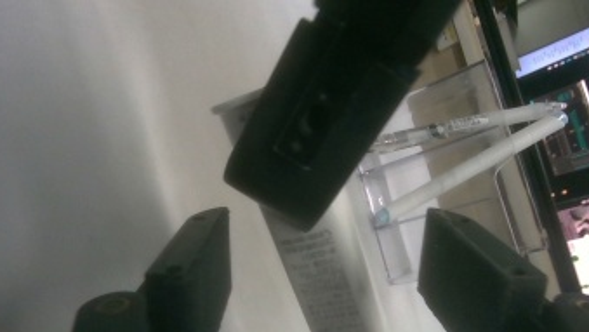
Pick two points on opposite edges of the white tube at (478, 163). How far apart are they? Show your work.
Physical span ≈ 15.2 cm
Endpoints: (373, 222), (565, 115)
Span in the image = √((565 - 373)² + (222 - 115)²) = 220 px
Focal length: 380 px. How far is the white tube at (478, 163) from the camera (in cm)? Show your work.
Distance from the camera = focal length × physical span / span in the image = 380 × 15.2 / 220 = 26.3 cm
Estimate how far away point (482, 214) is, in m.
0.235
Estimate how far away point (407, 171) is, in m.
0.259
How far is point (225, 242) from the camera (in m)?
0.093
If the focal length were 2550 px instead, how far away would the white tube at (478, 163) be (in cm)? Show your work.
Distance from the camera = focal length × physical span / span in the image = 2550 × 15.2 / 220 = 176.2 cm
